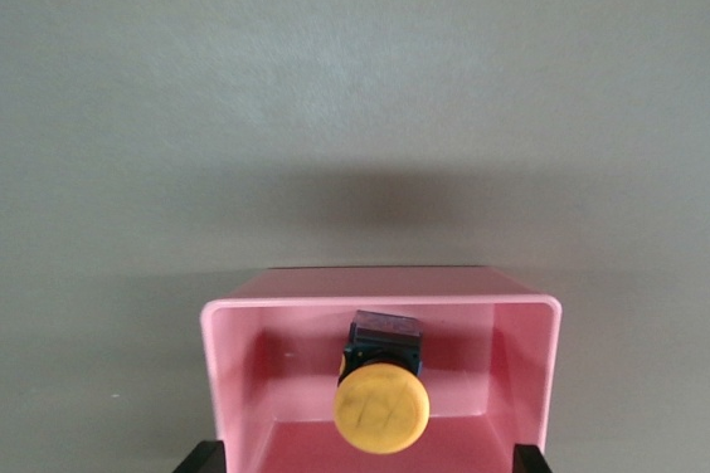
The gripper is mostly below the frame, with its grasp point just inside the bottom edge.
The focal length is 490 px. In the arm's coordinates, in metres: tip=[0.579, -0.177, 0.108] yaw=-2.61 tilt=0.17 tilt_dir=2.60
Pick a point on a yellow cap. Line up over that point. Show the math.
Yellow cap: at (382, 408)
Where the gripper would land: (371, 407)
Error right in the picture ≈ 0.004 m
Error up in the picture ≈ 0.000 m
Picture right, in the arm's axes = (cos(yaw), sin(yaw)) = (cos(-2.61), sin(-2.61)) = (-0.862, -0.507)
Picture up, in the arm's axes = (-sin(yaw), cos(yaw)) = (0.507, -0.862)
Move = error right · picture right + error up · picture up = 0.004 · (-0.862, -0.507) + 0.000 · (0.507, -0.862) = (-0.003, -0.002) m
New position = tip + move = (0.579, -0.177) + (-0.003, -0.002) = (0.576, -0.179) m
Distance to move = √((-0.003)² + (-0.002)²) = 0.004 m
Lined up to begin with (within 0.02 m)? 0.004 < 0.02, so yes
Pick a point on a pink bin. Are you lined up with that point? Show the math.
Pink bin: at (275, 336)
Where the gripper would land: (371, 407)
Error right in the picture ≈ -0.051 m
Error up in the picture ≈ 0.000 m
Picture right, in the arm's axes = (cos(yaw), sin(yaw)) = (cos(-2.61), sin(-2.61)) = (-0.862, -0.507)
Picture up, in the arm's axes = (-sin(yaw), cos(yaw)) = (0.507, -0.862)
Move = error right · picture right + error up · picture up = -0.051 · (-0.862, -0.507) + 0.000 · (0.507, -0.862) = (0.044, 0.026) m
New position = tip + move = (0.579, -0.177) + (0.044, 0.026) = (0.623, -0.151) m
Distance to move = √(0.044² + 0.026²) = 0.051 m
Lined up (within 0.02 m)? 0.051 ≥ 0.02, so no
